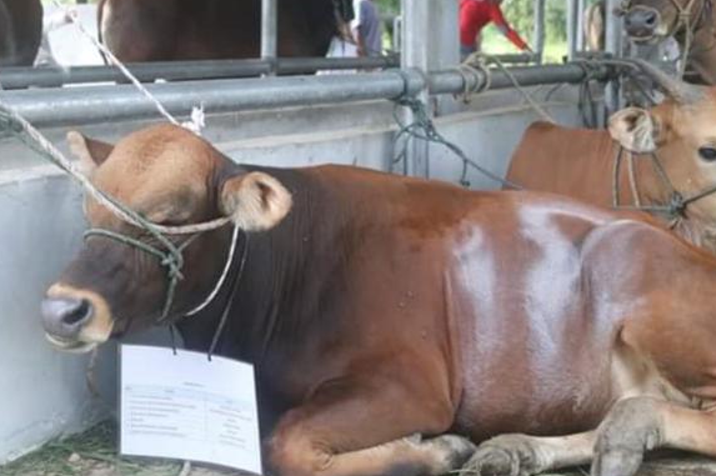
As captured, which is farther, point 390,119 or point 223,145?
point 390,119

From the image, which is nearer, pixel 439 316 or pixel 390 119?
pixel 439 316

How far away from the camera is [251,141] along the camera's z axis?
4.91 m

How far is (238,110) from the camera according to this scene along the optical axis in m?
4.56

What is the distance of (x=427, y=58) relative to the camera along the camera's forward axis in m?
5.90

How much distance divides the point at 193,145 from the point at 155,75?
391 centimetres

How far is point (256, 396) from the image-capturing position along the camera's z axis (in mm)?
3845

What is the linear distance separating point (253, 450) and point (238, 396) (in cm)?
16

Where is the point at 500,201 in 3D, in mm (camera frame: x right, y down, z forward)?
(477, -121, 4311)

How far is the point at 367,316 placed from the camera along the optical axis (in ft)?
13.0

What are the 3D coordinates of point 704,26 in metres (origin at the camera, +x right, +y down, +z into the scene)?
(1.98, -1.21, 7.35)

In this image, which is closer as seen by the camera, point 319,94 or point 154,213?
point 154,213

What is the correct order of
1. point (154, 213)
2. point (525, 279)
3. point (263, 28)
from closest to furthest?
1. point (154, 213)
2. point (525, 279)
3. point (263, 28)

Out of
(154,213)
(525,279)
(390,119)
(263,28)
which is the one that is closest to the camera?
(154,213)

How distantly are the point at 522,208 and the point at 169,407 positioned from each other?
1.34m

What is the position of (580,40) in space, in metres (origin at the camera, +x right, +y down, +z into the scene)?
(2.89, -2.56, 16.66)

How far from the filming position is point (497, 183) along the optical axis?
642 cm

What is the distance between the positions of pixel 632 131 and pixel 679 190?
0.30 meters

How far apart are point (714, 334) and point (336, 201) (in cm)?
125

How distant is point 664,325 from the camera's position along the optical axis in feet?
13.0

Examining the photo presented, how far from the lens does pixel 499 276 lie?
412 centimetres

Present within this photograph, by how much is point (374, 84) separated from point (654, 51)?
3702mm

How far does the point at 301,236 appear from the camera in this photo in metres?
4.05
